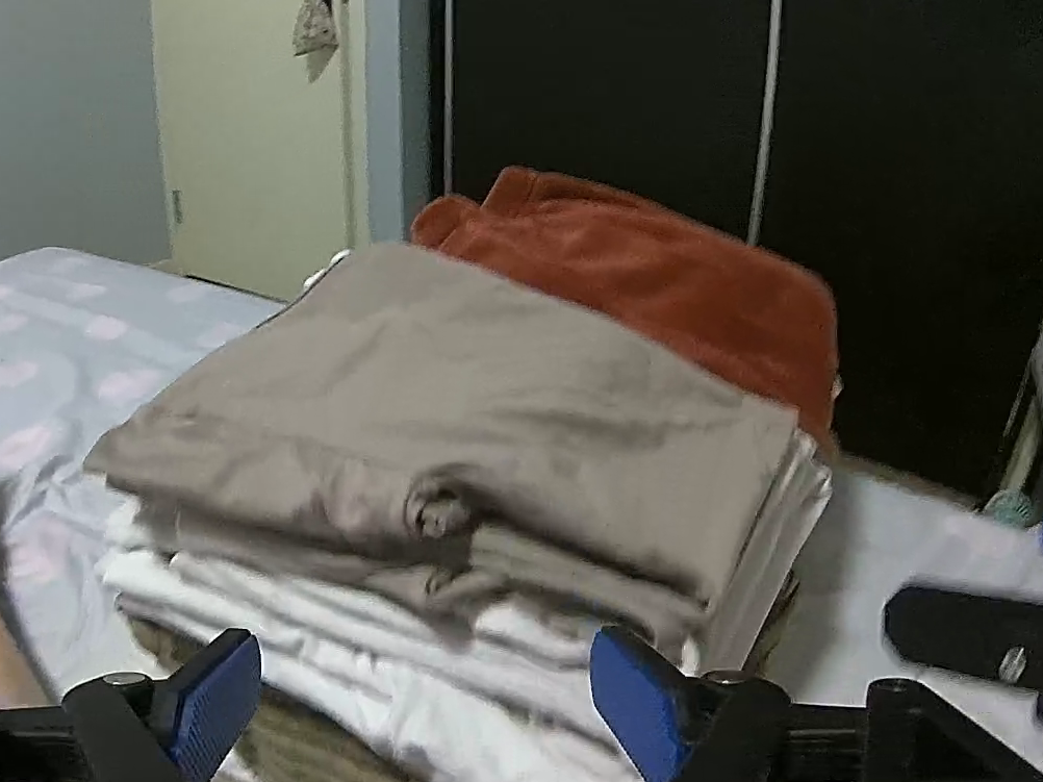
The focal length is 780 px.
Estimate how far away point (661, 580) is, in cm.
29.7
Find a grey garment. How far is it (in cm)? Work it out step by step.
Location: (423, 399)
Edges: (207, 356), (761, 501)
Size in pixels = sqrt((761 - 207)**2 + (501 - 356)**2) = 573 px
Physical size ~ 28.2 cm
Depth = focal length * physical size / size in pixels = 780 * 28.2 / 573 = 38.4 cm
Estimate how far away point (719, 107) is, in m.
1.318
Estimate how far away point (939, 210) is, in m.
1.145
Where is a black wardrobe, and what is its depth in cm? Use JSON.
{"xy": [885, 23], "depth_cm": 104.1}
